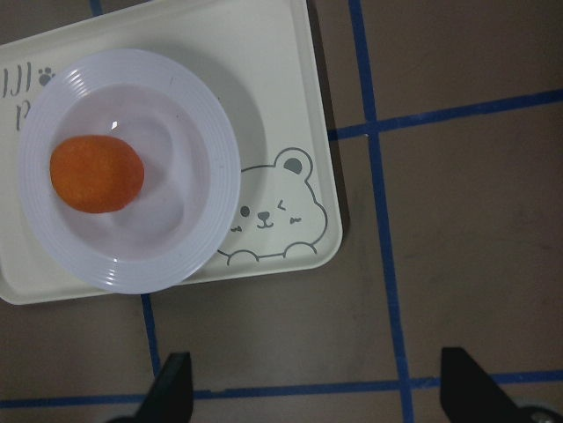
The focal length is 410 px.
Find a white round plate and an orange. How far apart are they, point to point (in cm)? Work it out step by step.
White round plate: at (134, 96), depth: about 37.4 cm
Orange: at (97, 169), depth: about 33.5 cm
Difference in the image plane: about 7.3 cm
Depth difference = 37.4 - 33.5 = 3.9 cm
Total distance = sqrt(difference in the image plane^2 + depth difference^2) = sqrt(7.3^2 + 3.9^2) = 8.3 cm
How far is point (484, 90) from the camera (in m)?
0.34
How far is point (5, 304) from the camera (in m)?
0.45
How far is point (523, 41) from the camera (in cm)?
33.2
